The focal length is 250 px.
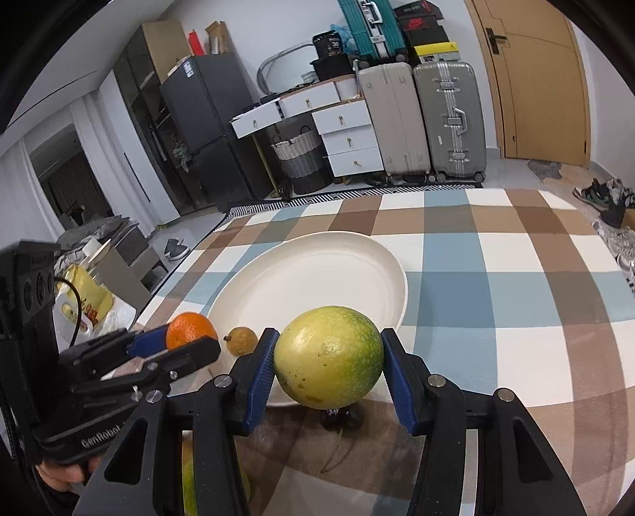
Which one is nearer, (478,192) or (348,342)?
(348,342)

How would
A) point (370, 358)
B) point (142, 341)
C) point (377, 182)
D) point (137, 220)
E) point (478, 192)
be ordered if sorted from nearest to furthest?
1. point (370, 358)
2. point (142, 341)
3. point (478, 192)
4. point (377, 182)
5. point (137, 220)

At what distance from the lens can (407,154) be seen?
1.530m

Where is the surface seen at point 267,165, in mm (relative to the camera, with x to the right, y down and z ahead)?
(-470, -868, 2131)

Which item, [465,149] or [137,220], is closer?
[465,149]

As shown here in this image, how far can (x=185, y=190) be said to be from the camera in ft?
9.088

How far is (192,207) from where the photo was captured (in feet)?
9.593

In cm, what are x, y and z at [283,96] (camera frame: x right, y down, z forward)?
(-27.0, -123.7, 155.4)

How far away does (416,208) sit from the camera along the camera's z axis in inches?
13.90

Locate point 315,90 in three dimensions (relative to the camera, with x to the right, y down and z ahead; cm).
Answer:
(-2.9, -118.6, 142.7)

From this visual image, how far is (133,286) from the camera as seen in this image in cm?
118.9

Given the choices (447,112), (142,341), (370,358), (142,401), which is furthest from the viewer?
(447,112)

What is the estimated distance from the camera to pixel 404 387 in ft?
0.234

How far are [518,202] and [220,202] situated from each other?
2.606 m

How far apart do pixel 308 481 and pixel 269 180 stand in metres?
2.412

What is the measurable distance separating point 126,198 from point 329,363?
417.9 centimetres

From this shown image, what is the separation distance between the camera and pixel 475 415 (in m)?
0.055

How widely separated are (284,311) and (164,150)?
10.586ft

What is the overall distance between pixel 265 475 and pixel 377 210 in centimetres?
38.2

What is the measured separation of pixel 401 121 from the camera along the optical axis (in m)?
1.379

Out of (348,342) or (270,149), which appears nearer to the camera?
(348,342)

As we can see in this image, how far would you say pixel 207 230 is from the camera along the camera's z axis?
89.56 inches

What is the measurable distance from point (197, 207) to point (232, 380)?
3.278m
